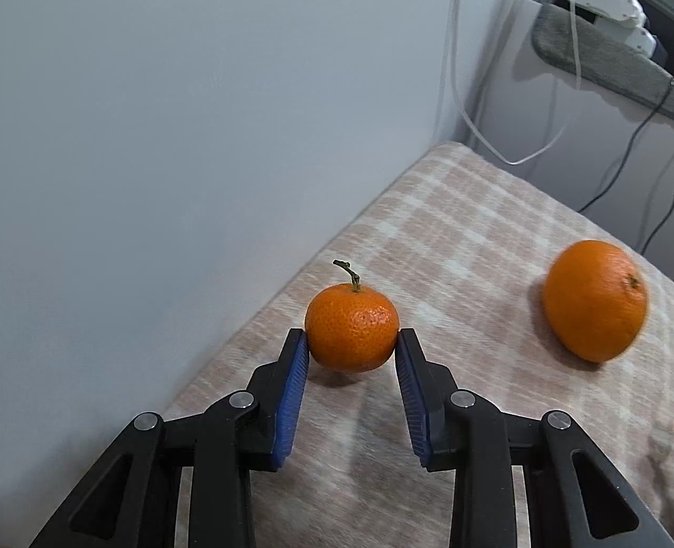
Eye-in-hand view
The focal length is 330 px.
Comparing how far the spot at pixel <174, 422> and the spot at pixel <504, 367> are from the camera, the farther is the spot at pixel <504, 367>.
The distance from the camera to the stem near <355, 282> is 4.9 inches.
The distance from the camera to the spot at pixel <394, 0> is 4.2 inches.
